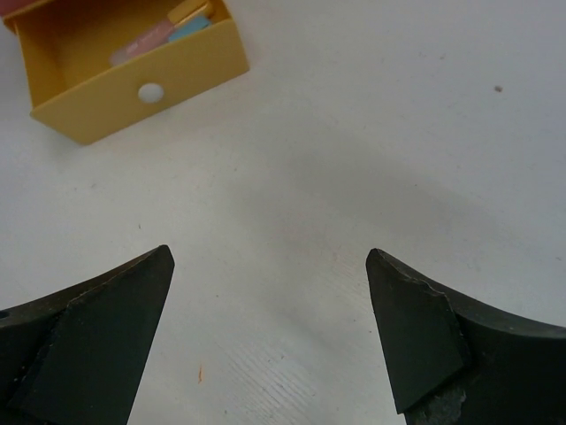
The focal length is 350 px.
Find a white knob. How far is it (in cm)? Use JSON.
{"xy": [150, 93], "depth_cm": 30.2}
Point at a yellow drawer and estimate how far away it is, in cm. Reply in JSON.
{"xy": [85, 97], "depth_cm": 28.4}
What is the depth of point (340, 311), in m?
0.267
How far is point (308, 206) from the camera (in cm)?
29.2
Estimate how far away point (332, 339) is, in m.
0.263
